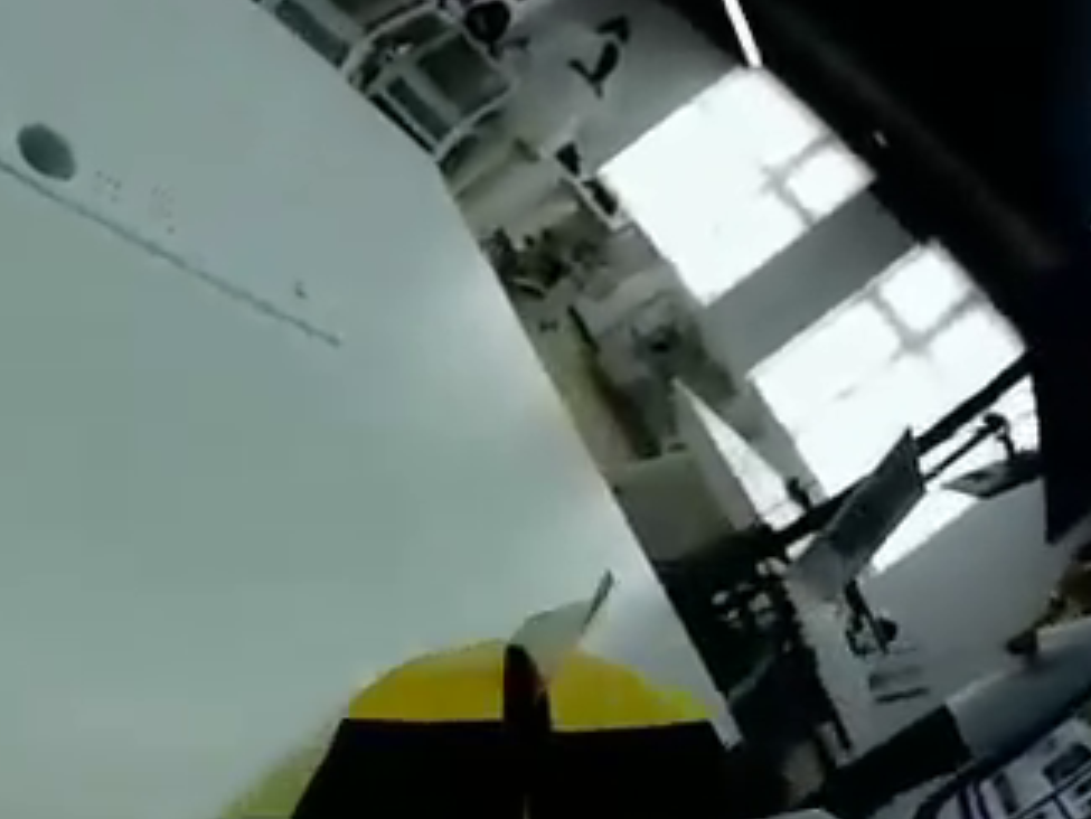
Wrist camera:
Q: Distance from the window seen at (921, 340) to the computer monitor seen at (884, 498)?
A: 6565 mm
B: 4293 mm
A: B
